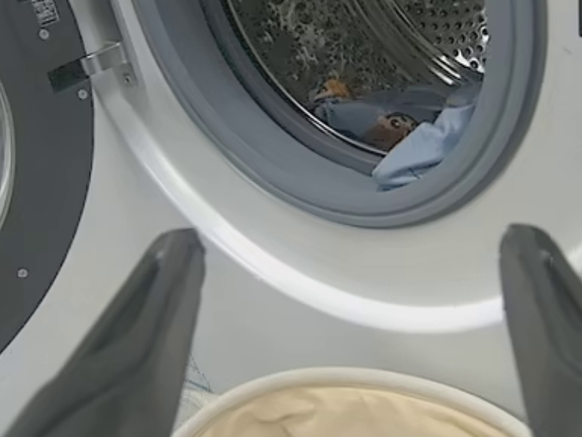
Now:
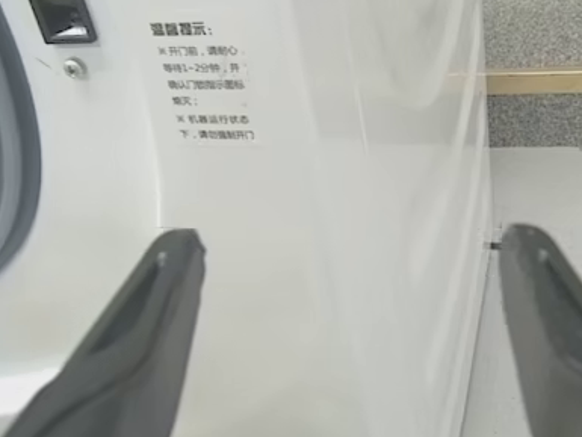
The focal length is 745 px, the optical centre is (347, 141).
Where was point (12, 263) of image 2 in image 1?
[462, 210]
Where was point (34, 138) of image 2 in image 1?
[531, 109]
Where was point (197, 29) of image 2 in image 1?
out of view
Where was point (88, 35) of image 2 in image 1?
out of view
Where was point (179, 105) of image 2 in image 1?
out of view
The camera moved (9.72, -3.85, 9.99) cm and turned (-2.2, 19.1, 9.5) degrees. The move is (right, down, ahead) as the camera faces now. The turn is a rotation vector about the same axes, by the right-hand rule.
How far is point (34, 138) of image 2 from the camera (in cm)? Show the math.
Match in image 1: (531, 109)
Lens distortion: small
With the camera's turn undone = (531, 109) rotated by (2.2, -19.1, -9.5) degrees = (270, 72)
Parallax in x = 270 - 34 = 236 px
Pixels from centre = 270 - 347 = -77 px
Depth = (focal length * move right - pixels from centre * move ahead) / parallax = (745 * 9.72 - (-77) * 9.99) / 236 = (7241.4 - (-769.23)) / 236 = 8010.63 / 236 = 33.9 cm
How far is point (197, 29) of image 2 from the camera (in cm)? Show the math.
Match in image 1: out of view, so can't triangulate
Depth ~ 25.5 cm
